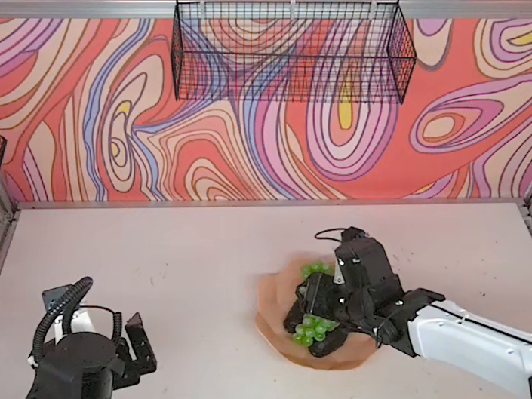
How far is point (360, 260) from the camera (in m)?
0.722
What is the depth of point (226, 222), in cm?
124.8
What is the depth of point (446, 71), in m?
1.047
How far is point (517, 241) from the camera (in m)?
1.189
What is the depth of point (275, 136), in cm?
115.3
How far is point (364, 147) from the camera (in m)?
1.184
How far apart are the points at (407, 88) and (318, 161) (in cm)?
37.1
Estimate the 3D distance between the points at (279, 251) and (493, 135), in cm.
51.0
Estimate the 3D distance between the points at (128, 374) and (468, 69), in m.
0.841
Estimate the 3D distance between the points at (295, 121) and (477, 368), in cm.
67.9
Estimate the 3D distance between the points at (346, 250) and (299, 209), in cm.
53.6
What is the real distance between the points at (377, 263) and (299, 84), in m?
0.492
